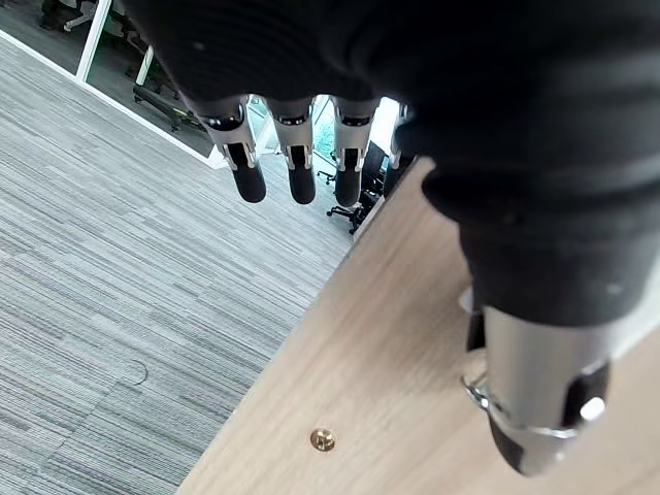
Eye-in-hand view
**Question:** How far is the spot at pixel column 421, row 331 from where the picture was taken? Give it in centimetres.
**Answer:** Close to 10.9 cm.

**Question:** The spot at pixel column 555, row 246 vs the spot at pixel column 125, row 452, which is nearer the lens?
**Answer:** It's the spot at pixel column 555, row 246.

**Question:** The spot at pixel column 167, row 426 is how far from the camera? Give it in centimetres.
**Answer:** 78.6 cm, roughly.

